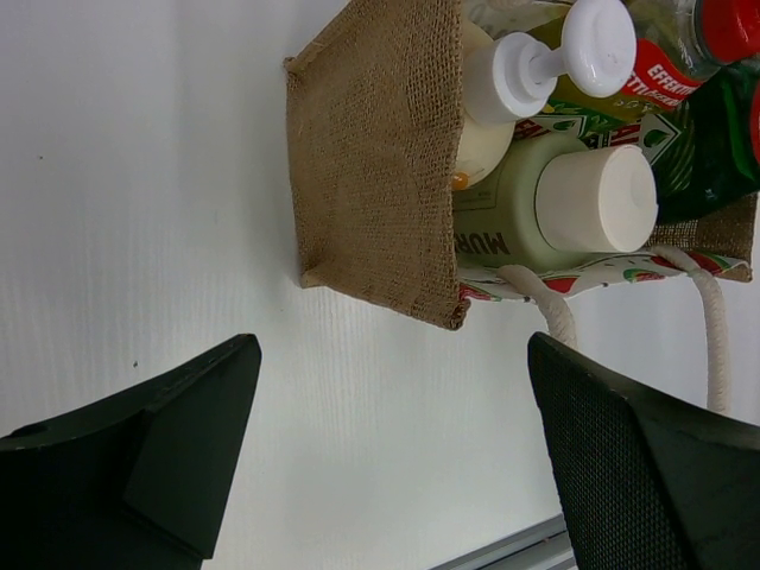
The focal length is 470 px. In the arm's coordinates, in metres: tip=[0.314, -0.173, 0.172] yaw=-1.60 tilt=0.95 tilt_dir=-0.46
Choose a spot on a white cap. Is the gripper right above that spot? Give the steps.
White cap: at (595, 195)
Spot straight below the gripper: (264, 308)
Error right in the image ≈ 0.097 m
Error up in the image ≈ 0.054 m
Image right, in the arm's axes = (cos(yaw), sin(yaw)) = (cos(-1.60), sin(-1.60)) = (-0.029, -1.000)
Image up, in the arm's axes = (-sin(yaw), cos(yaw)) = (1.000, -0.029)
Move = error right × image right + error up × image up = 0.097 × (-0.029, -1.000) + 0.054 × (1.000, -0.029) = (0.051, -0.099) m
Goal = tip + move = (0.314, -0.173) + (0.051, -0.099) = (0.365, -0.272) m
Length of the move = √(0.051² + (-0.099)²) = 0.111 m
Lined up (within 0.02 m)? 0.111 ≥ 0.02, so no
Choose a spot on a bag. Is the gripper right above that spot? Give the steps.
Bag: at (375, 112)
Spot straight below the gripper: (264, 308)
Error right in the image ≈ 0.019 m
Error up in the image ≈ 0.090 m
Image right, in the arm's axes = (cos(yaw), sin(yaw)) = (cos(-1.60), sin(-1.60)) = (-0.029, -1.000)
Image up, in the arm's axes = (-sin(yaw), cos(yaw)) = (1.000, -0.029)
Move = error right × image right + error up × image up = 0.019 × (-0.029, -1.000) + 0.090 × (1.000, -0.029) = (0.089, -0.022) m
Goal = tip + move = (0.314, -0.173) + (0.089, -0.022) = (0.403, -0.195) m
Length of the move = √(0.089² + (-0.022)²) = 0.092 m
Lined up (within 0.02 m)? 0.092 ≥ 0.02, so no
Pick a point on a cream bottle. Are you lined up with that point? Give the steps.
Cream bottle: at (561, 202)
Spot straight below the gripper: (264, 308)
Error right in the image ≈ 0.094 m
Error up in the image ≈ 0.053 m
Image right, in the arm's axes = (cos(yaw), sin(yaw)) = (cos(-1.60), sin(-1.60)) = (-0.029, -1.000)
Image up, in the arm's axes = (-sin(yaw), cos(yaw)) = (1.000, -0.029)
Move = error right × image right + error up × image up = 0.094 × (-0.029, -1.000) + 0.053 × (1.000, -0.029) = (0.050, -0.096) m
Goal = tip + move = (0.314, -0.173) + (0.050, -0.096) = (0.364, -0.269) m
Length of the move = √(0.050² + (-0.096)²) = 0.108 m
Lined up (within 0.02 m)? 0.108 ≥ 0.02, so no
